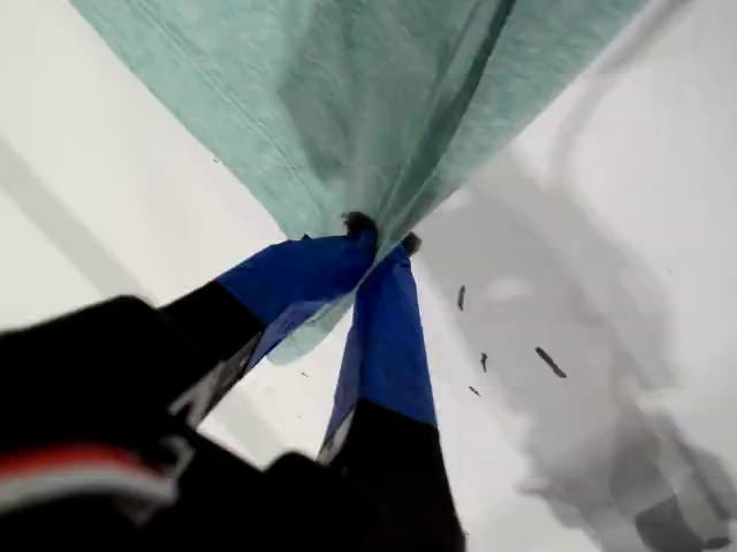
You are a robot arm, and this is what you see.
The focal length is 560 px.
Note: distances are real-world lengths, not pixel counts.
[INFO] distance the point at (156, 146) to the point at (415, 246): 116 millimetres
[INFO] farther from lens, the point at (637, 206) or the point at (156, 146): The point at (156, 146)
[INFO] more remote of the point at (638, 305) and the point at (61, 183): The point at (61, 183)
